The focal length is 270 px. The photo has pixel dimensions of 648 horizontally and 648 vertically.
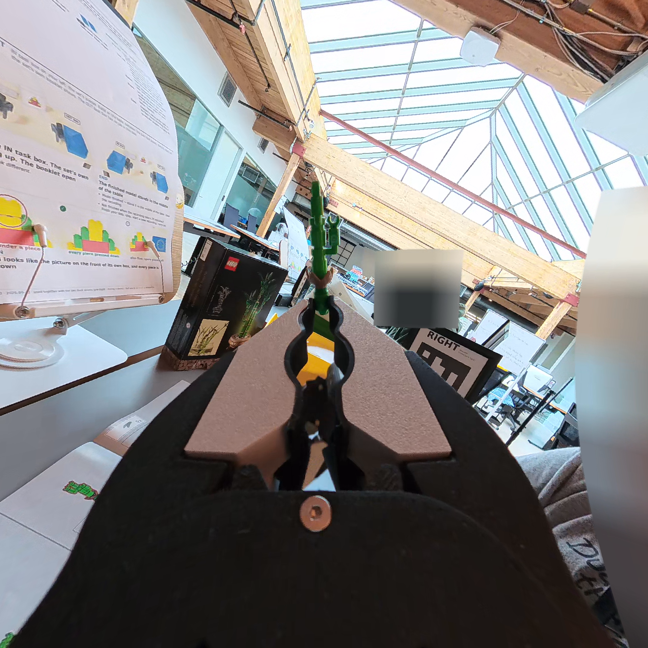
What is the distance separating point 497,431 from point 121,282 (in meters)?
4.884

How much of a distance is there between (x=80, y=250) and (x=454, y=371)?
84.2cm

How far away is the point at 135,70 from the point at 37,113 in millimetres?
196

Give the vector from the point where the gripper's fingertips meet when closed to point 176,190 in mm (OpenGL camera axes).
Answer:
(-253, 216, -315)

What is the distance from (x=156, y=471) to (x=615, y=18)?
319.9 centimetres

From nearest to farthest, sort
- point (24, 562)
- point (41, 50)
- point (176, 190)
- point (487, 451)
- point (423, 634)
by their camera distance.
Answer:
point (423, 634) → point (487, 451) → point (24, 562) → point (41, 50) → point (176, 190)

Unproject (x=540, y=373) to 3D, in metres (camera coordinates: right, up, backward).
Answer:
(3.794, -0.862, -4.772)

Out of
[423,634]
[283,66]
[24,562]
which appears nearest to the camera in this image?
[423,634]

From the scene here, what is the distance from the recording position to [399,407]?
0.075 metres

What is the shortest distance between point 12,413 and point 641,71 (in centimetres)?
263.5

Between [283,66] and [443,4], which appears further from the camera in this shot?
[283,66]

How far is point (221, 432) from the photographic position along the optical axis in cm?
6.9

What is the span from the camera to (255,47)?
4.393m

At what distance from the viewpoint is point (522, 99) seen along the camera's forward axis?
4.826m

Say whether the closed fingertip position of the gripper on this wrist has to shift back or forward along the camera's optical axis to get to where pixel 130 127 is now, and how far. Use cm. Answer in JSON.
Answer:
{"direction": "forward", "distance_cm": 21.6}

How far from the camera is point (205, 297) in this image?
0.502m

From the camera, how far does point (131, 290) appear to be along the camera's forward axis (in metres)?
0.408

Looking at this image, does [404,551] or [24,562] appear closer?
[404,551]

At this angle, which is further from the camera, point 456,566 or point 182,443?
point 182,443

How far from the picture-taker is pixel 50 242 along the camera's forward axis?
29.9cm

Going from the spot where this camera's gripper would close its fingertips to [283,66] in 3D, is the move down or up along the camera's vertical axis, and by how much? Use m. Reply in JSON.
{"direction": "up", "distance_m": 4.042}

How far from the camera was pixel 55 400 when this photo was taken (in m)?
0.358

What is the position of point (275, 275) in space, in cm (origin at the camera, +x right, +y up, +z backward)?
(-10.9, 11.1, -61.8)

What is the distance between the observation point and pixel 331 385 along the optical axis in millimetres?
295

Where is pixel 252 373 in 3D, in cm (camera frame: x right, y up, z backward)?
(-2.3, -1.6, -8.7)

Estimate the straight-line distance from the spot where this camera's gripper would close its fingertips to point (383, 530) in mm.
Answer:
117

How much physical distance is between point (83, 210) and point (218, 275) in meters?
0.199
